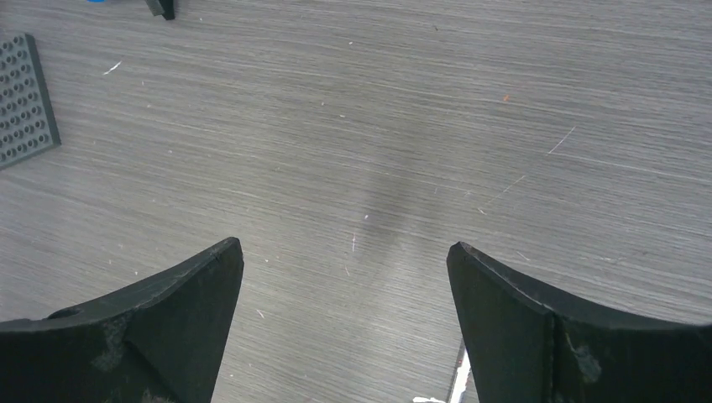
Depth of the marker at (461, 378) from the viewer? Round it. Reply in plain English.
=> Looking through the camera, the marker at (461, 378) is about 30 cm away.
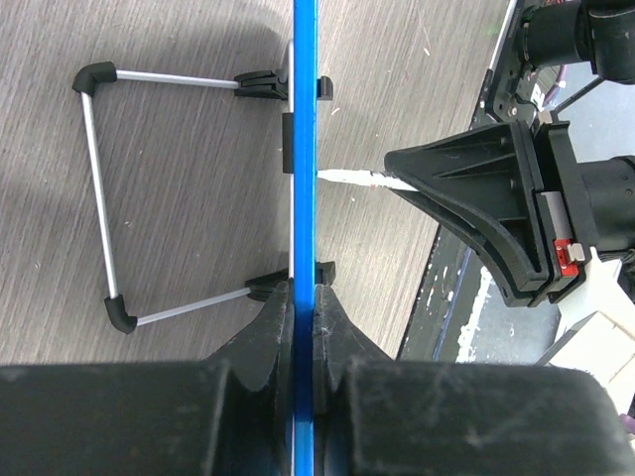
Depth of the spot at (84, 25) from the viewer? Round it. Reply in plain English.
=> Looking through the camera, the spot at (84, 25) is about 23 cm away.
